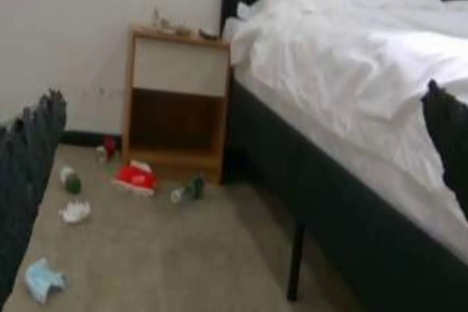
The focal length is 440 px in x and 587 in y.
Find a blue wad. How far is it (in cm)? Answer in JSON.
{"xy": [44, 279], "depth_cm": 104.1}
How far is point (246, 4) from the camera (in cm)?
202.2
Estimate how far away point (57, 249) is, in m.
1.215
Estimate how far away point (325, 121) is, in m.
1.004
